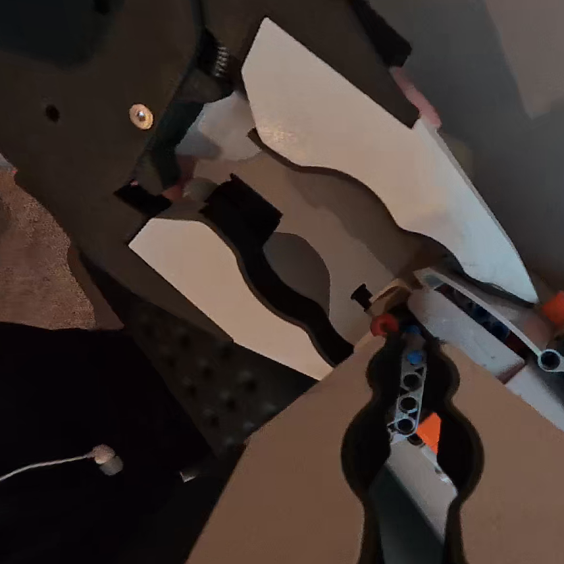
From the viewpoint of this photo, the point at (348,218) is 246 mm away.
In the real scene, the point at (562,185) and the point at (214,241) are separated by 119 mm, point to point.
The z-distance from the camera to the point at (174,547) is 76 mm.
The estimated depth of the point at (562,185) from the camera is 178 mm.
